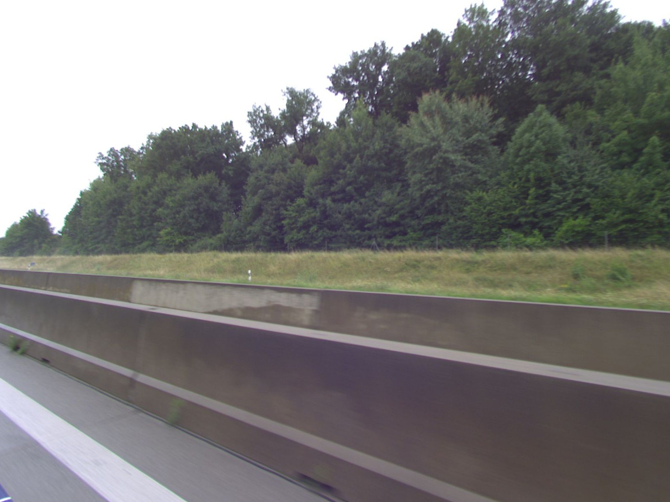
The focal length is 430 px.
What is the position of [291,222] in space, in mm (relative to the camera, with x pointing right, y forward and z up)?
(-5108, 49850, 3170)

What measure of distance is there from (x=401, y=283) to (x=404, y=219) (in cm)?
1498

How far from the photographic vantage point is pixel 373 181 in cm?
5424

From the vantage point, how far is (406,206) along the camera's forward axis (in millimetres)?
41492

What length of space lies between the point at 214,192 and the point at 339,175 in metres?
29.5

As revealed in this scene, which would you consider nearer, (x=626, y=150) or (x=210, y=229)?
(x=626, y=150)

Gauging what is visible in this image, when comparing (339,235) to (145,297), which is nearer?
(145,297)

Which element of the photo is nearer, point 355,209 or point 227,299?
point 227,299

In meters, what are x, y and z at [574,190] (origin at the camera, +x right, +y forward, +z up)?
(17.41, 32.61, 4.30)

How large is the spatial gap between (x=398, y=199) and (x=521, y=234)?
1153 centimetres

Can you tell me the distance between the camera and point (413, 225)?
40.5 m

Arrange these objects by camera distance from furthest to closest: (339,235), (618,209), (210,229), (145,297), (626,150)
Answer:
(210,229)
(339,235)
(626,150)
(618,209)
(145,297)

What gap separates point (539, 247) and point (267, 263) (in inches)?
892

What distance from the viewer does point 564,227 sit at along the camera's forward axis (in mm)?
33334

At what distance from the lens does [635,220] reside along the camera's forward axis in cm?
3151

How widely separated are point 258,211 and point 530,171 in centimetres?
3417

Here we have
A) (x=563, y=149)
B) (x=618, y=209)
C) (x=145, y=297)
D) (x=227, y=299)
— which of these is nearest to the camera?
(x=227, y=299)

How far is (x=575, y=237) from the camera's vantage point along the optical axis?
32.5 m

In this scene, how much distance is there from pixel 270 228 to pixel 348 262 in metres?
22.0

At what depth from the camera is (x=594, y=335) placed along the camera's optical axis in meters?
4.48

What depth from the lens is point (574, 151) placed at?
34.7m

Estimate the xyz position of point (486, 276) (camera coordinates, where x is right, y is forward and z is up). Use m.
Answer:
(8.83, 25.96, -1.44)

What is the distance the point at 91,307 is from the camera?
11396mm
